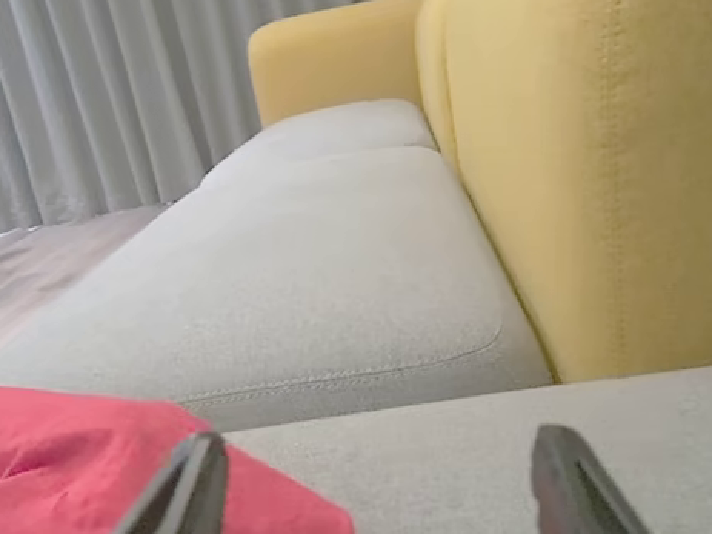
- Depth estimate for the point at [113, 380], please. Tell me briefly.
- About 0.63 meters from the camera.
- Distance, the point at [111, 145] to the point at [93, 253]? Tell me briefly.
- Best guess: 1.01 meters.
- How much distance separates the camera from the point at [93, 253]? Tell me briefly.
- Maybe 2.99 meters.
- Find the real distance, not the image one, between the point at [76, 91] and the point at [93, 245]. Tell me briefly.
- 0.96 meters or so.
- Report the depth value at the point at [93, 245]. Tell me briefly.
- Maybe 3.18 meters.
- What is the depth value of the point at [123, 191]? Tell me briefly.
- Maybe 3.90 meters.
